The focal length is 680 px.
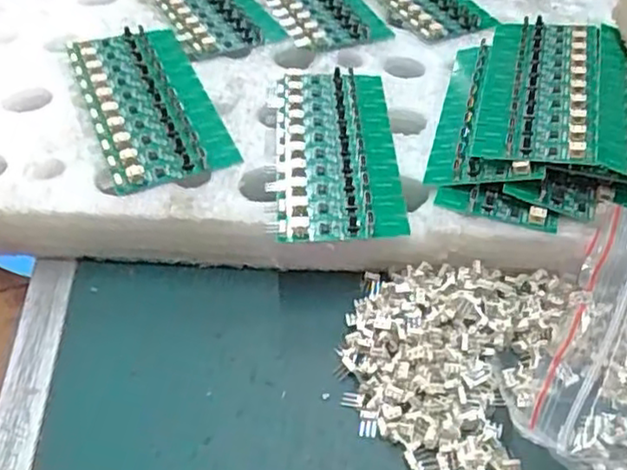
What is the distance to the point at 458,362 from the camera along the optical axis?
297 mm

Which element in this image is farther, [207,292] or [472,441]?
[207,292]

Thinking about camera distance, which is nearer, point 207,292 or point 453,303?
point 453,303

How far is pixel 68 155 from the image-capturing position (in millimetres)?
370

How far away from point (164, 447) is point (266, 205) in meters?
0.117

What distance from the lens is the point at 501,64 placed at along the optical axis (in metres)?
0.393

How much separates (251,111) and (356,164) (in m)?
0.080

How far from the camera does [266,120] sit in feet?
1.269

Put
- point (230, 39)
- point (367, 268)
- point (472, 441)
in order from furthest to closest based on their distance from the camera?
1. point (230, 39)
2. point (367, 268)
3. point (472, 441)

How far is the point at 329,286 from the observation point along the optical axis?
0.347 metres

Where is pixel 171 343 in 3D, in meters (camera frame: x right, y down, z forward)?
(-0.064, 0.050, 0.331)

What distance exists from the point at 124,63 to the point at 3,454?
22.9cm

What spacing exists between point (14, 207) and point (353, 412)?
188mm

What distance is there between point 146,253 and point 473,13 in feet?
0.922

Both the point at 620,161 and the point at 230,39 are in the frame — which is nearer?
the point at 620,161

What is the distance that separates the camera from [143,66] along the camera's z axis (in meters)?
0.413

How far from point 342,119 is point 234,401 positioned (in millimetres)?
165

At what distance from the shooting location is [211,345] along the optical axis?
32.4 cm

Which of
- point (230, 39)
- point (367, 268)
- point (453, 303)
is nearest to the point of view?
point (453, 303)

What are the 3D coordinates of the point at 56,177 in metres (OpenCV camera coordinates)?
(-0.123, -0.028, 0.357)

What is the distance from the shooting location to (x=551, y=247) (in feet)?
1.059

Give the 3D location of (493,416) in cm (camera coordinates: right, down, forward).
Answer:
(7.8, 7.9, 28.8)

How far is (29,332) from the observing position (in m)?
0.333
